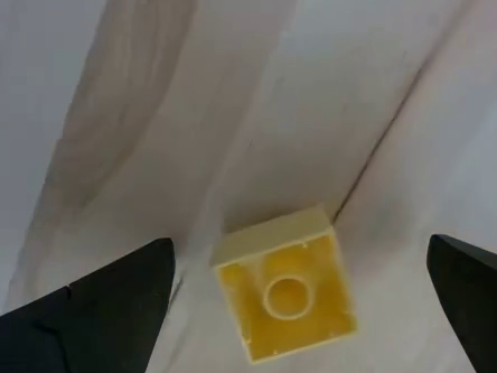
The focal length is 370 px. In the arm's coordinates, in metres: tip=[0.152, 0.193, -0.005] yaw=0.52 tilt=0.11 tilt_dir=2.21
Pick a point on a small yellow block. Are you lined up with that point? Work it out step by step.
Small yellow block: at (283, 289)
Going straight down, the gripper lands at: (311, 256)
Error right in the picture ≈ -0.008 m
Error up in the picture ≈ -0.002 m
Picture right, in the arm's axes = (cos(yaw), sin(yaw)) = (cos(0.52), sin(0.52)) = (0.868, 0.497)
Picture up, in the arm's axes = (-sin(yaw), cos(yaw)) = (-0.497, 0.868)
Move = error right * picture right + error up * picture up = -0.008 * (0.868, 0.497) + (-0.002) * (-0.497, 0.868) = (-0.006, -0.006) m
Goal = tip + move = (0.152, 0.193) + (-0.006, -0.006) = (0.146, 0.187) m
Distance to move = sqrt((-0.006)^2 + (-0.006)^2) = 0.008 m
Lined up (within 0.02 m)? 0.008 < 0.02, so yes
